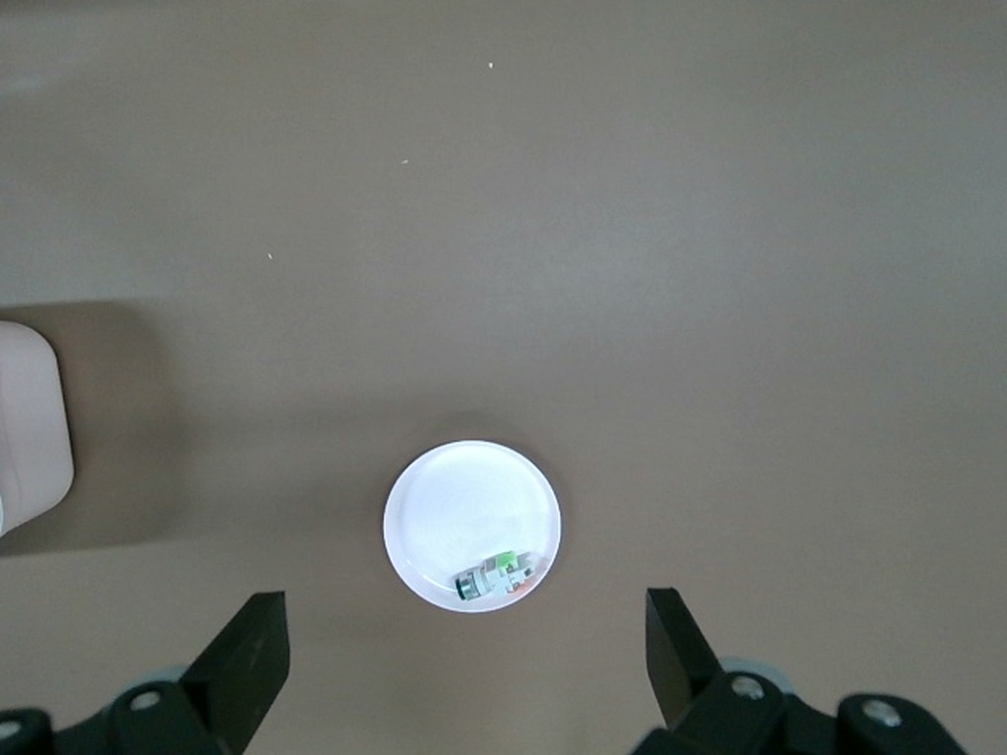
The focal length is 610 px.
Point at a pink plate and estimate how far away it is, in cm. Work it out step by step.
Location: (457, 504)
Edges: (383, 526), (560, 526)
Apparent size = 560 - 383 = 177 px
Physical size: about 18.6 cm
Distance from the camera = focal length * physical size / apparent size = 610 * 18.6 / 177 = 64.1 cm
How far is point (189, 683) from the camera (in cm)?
11.4
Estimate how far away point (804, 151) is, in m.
0.619
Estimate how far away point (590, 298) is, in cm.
62.9
